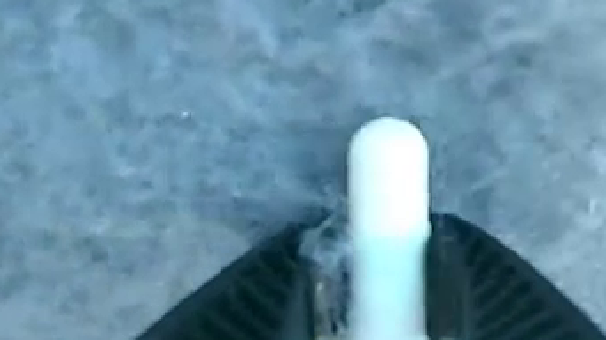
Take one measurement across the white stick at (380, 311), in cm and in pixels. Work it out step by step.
Physical span ≈ 1.2 cm
Edge pixels: (349, 311), (424, 311)
Span in pixels = 424 - 349 = 75 px
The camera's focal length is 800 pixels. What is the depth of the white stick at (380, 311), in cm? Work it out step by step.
Distance from the camera = focal length * physical span / span in pixels = 800 * 1.2 / 75 = 12.8 cm
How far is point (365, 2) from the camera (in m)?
0.127
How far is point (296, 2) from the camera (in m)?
0.127
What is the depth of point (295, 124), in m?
0.131
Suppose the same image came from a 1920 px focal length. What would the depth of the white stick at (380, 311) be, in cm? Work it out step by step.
Distance from the camera = focal length * physical span / span in pixels = 1920 * 1.2 / 75 = 30.7 cm
